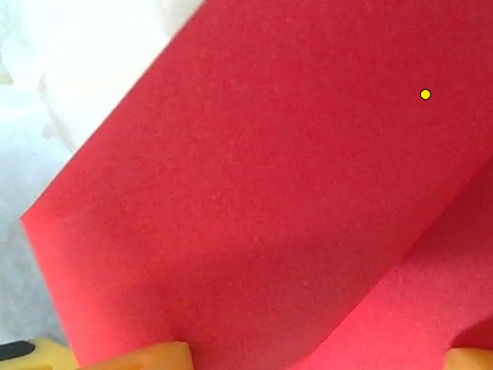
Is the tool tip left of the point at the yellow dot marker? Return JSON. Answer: {"value": true}
